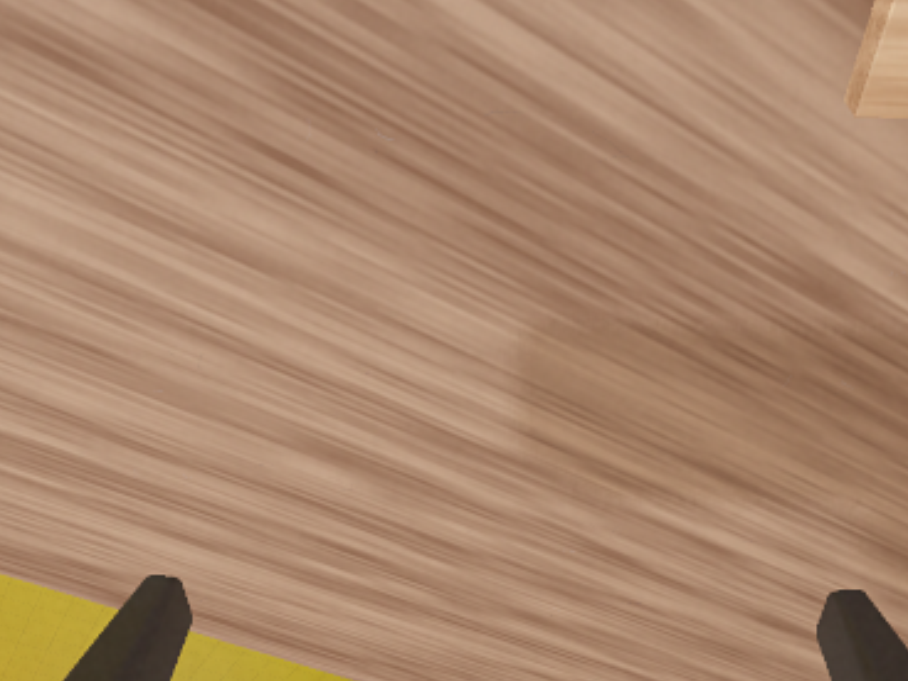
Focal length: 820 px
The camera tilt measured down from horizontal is 48°.
